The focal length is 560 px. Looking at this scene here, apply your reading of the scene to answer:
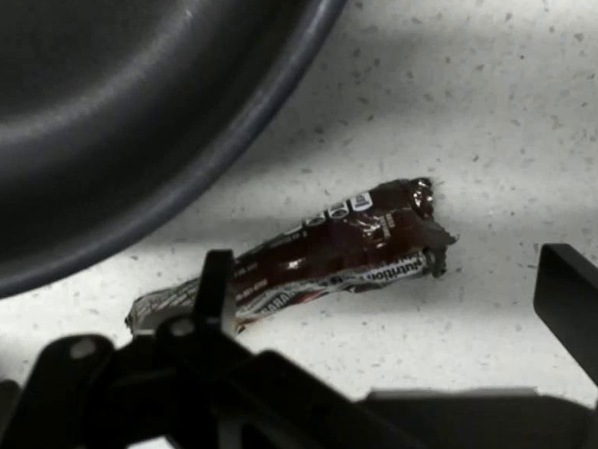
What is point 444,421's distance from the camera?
0.089 meters

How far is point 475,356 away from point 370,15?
0.154m

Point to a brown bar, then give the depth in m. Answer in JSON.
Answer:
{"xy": [322, 246], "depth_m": 0.191}

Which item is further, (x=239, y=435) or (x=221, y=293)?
(x=221, y=293)

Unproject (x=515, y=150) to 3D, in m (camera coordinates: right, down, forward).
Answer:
(0.076, -0.026, 0.199)

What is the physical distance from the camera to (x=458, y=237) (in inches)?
8.55

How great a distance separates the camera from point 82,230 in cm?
14.6

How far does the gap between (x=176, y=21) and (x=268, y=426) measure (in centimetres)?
12.2

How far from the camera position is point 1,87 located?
0.171 m

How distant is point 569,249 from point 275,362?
0.098 metres

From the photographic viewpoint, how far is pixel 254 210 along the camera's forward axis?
20.7cm

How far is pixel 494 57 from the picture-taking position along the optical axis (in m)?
0.181

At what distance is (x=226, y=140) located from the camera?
13.1cm

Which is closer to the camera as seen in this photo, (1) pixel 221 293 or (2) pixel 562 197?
(1) pixel 221 293

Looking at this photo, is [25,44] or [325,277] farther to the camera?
[325,277]

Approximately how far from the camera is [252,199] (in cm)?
20.5

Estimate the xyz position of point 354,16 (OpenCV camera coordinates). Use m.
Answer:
(0.017, -0.064, 0.173)

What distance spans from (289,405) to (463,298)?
16.3 centimetres
